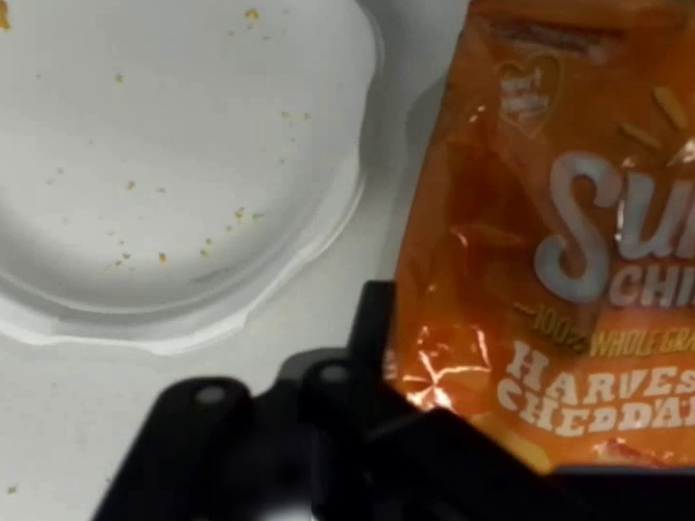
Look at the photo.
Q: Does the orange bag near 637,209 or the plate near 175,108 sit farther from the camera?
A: plate
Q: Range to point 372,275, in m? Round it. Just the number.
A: 0.21
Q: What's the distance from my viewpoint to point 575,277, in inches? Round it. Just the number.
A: 6
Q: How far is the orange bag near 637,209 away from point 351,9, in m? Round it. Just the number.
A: 0.10
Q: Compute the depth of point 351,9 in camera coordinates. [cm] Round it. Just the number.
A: 20
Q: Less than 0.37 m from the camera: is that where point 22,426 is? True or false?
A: true
